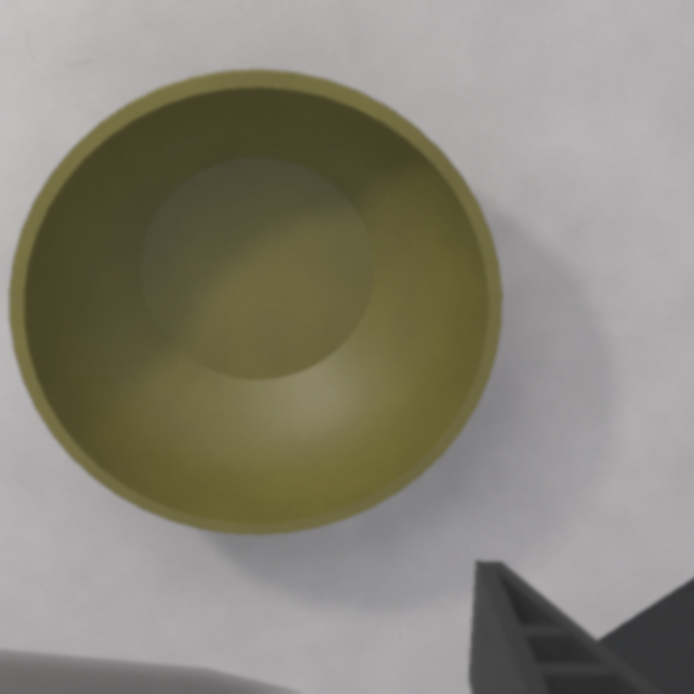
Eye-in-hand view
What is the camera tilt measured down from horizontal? Approximately 68°.
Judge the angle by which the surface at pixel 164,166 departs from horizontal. Approximately 38°.
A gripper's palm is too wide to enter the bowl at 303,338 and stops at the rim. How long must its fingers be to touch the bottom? Approximately 4.1 cm.
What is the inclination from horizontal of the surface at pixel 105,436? Approximately 75°.
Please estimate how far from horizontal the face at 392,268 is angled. Approximately 36°.
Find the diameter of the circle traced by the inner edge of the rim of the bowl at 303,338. Approximately 11.8 cm.
